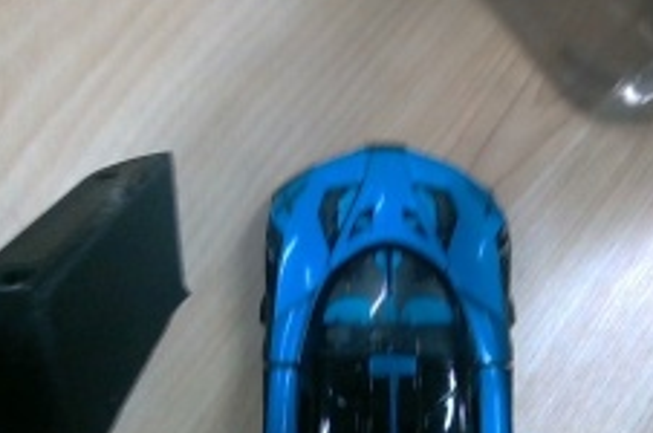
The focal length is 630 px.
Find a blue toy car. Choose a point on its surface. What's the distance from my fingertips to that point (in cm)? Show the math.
Where the fingertips would meet: pixel (423, 212), depth ≈ 11.4 cm
Blue toy car: pixel (385, 307), depth ≈ 16.4 cm
Ahead = object depth - fingertip depth = 16.4 - 11.4 = 5.0 cm
Right of the fingertips ≈ -0.5 cm
Down from the fingertips ≈ 2.8 cm
Straight-line distance = sqrt(ahead^2 + right^2 + down^2) = sqrt(5.0^2 + (-0.5)^2 + 2.8^2) = 5.8 cm
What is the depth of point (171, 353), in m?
0.182
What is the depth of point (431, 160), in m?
0.183
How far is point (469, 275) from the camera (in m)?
0.168
